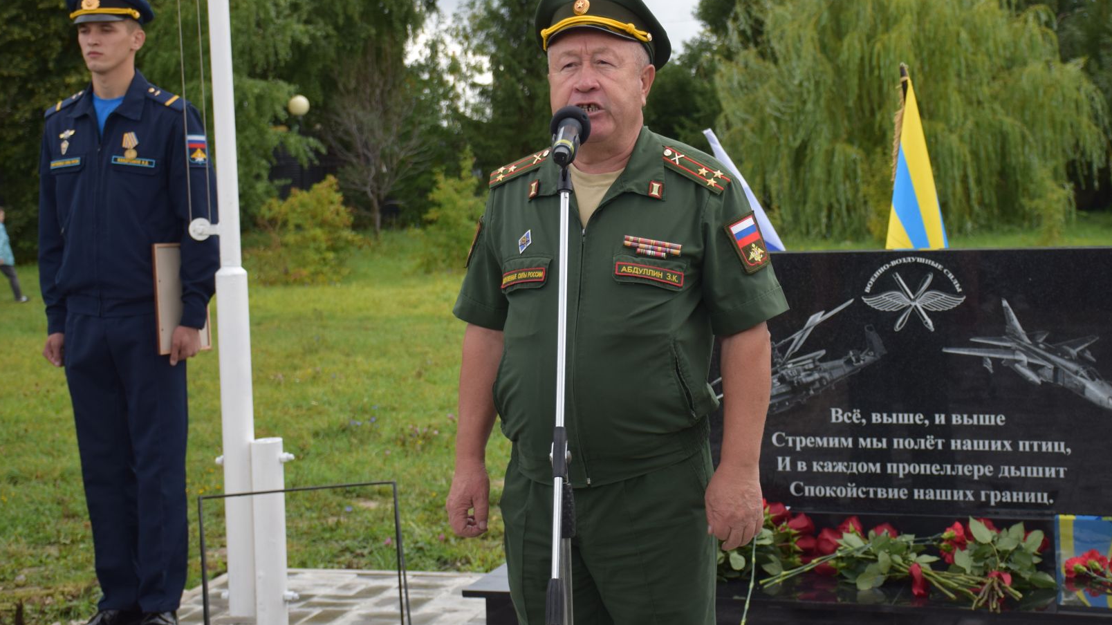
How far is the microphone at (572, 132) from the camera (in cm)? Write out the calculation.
Opposite edges: (566, 106), (569, 164)
Real size across the line of sight ≈ 11.3 cm
Apparent size = √((569 − 566)² + (164 − 106)²) = 58 px
Focal length ≈ 1200 px
Distance from the camera = focal length × real size ÷ apparent size = 1200 × 11.3 ÷ 58 = 233.8 cm
